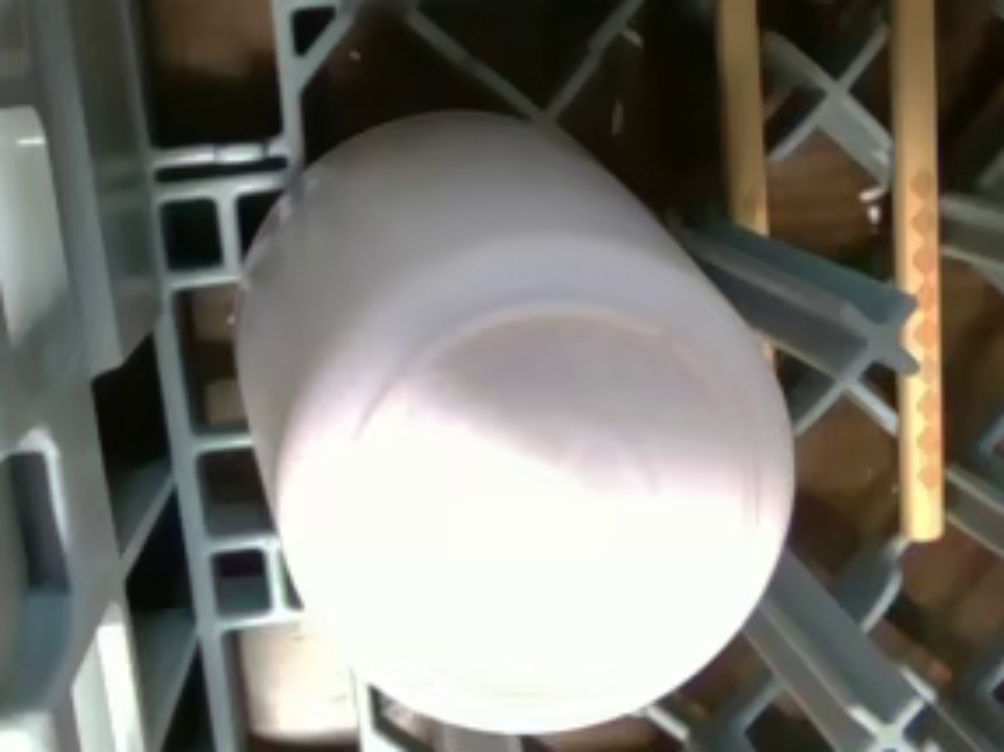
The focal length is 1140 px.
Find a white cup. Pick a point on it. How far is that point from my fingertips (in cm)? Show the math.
Where the fingertips would meet: pixel (435, 698), depth ≈ 9.5 cm
White cup: pixel (505, 379), depth ≈ 11.6 cm
Ahead = object depth - fingertip depth = 11.6 - 9.5 = 2.1 cm
Right of the fingertips ≈ 0.7 cm
Down from the fingertips ≈ -2.5 cm
Distance = √(ahead² + right² + down²) = √(2.1² + 0.7² + (-2.5)²) = 3.3 cm
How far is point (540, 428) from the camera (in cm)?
11.8
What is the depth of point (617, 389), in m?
0.118
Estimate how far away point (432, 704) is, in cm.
12.3
